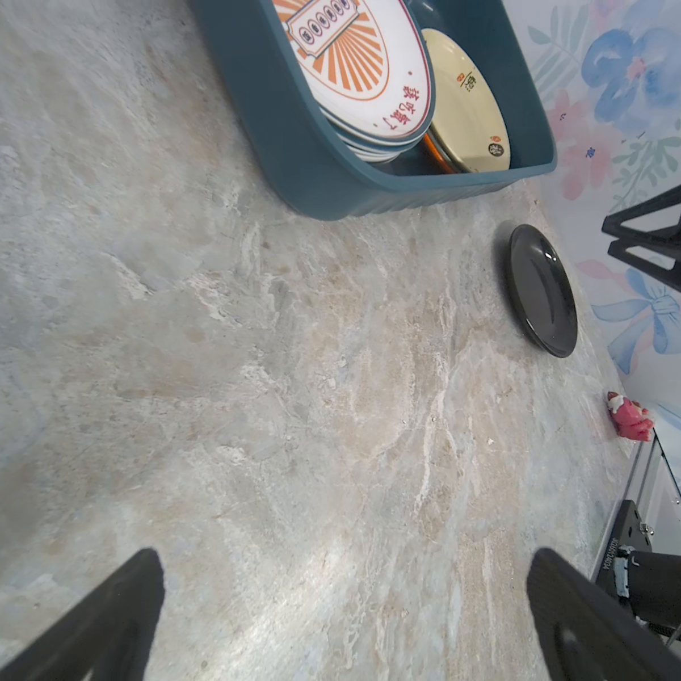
1. Next target the pale yellow plate at column 470, row 126: what gripper-frame move gets the fingertips there? Measure in millimetres. Format: JSON Positive means left and up and forward.
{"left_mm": -127, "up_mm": 102, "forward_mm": 398}
2. Tell me whether the jaws would still fall short of the black plate at column 538, row 282 once pushed 250 millimeters along their axis. Format: JSON
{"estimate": true}
3. The black plate at column 538, row 282 is to the right of the end effector, true? Format: JSON
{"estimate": true}
